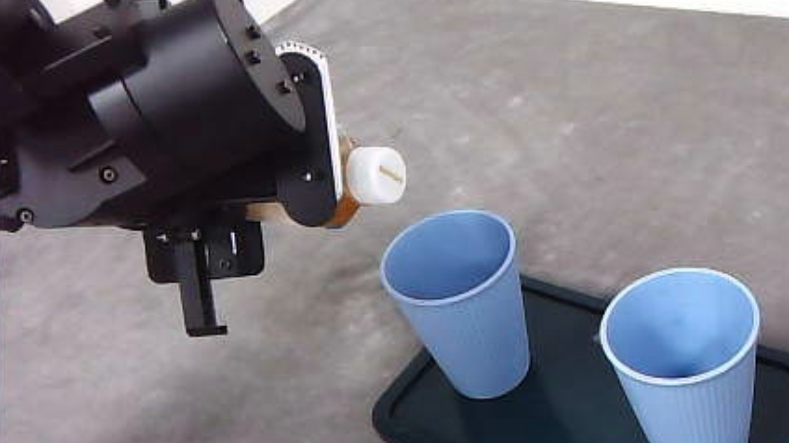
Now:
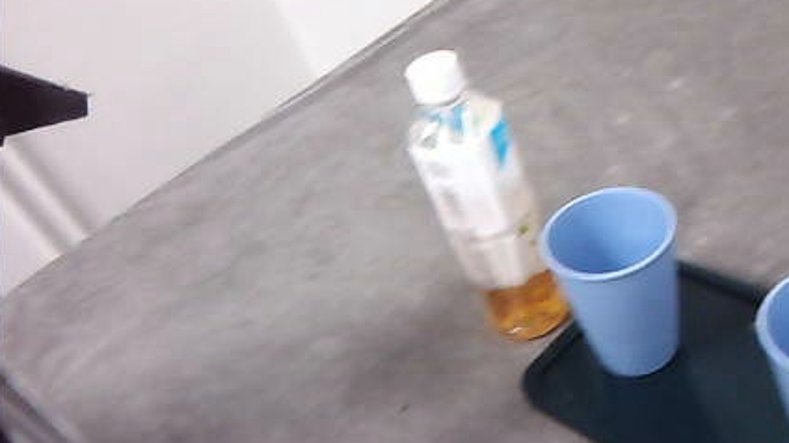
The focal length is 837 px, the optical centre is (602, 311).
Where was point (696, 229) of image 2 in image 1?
[544, 245]
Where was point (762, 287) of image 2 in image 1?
[607, 298]
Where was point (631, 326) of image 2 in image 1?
[478, 349]
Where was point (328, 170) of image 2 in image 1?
hidden
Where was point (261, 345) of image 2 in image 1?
[83, 403]
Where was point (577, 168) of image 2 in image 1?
[420, 191]
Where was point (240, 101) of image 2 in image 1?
hidden
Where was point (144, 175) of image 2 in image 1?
out of view
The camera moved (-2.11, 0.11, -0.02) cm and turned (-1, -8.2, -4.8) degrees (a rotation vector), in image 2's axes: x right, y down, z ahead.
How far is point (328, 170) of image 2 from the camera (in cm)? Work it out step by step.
In image 1: hidden, so can't triangulate
Depth by eye ≈ 83.5 cm
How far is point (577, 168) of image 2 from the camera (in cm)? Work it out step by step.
In image 1: (420, 191)
Lens distortion: small
Without the rotation = (420, 191) rotated by (1, 8.2, 4.8) degrees = (553, 169)
Parallax in x = 553 - 577 = -24 px
Pixels from centre = 553 - 602 = -49 px
Depth = (focal length · move right - pixels from centre · move ahead) / parallax = (837 · (-2.11) - (-49) · (-0.02)) / (-24) = (-1766.07 - 0.98) / (-24) = -1767.05 / (-24) = 73.6 cm
